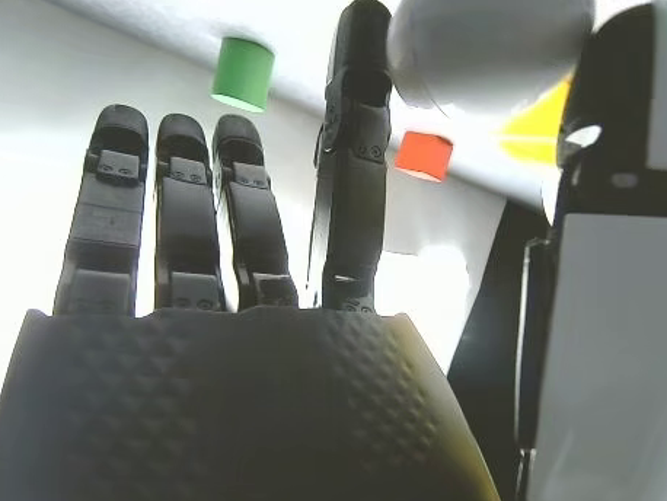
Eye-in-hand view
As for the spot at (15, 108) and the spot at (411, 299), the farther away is the spot at (411, 299).
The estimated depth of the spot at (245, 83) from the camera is 304 mm.
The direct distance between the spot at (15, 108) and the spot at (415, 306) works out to 477 mm.
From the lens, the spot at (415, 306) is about 623 mm away.
